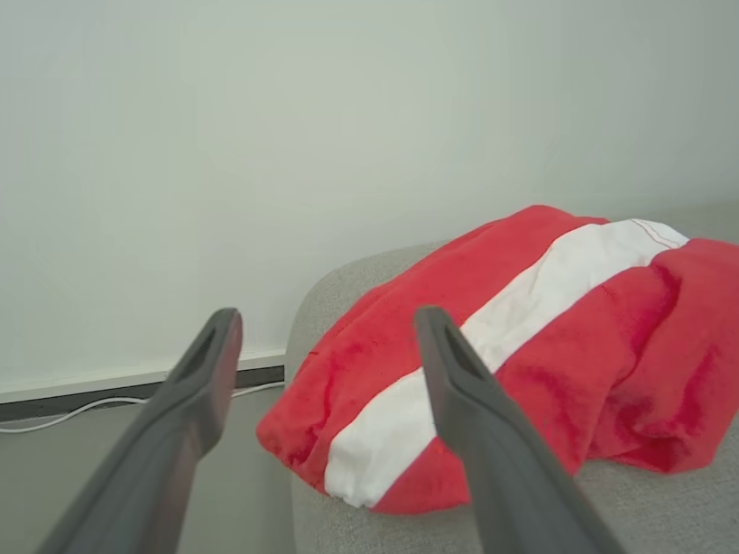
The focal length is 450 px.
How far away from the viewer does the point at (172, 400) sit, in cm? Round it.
Close to 8 cm.
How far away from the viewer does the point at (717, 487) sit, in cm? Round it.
Close to 21 cm.
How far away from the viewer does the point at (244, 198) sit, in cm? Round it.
Close to 52 cm.
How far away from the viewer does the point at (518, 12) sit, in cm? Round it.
Close to 46 cm.
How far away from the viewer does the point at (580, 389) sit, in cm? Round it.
Close to 20 cm.
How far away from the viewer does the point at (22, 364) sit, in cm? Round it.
Close to 58 cm.
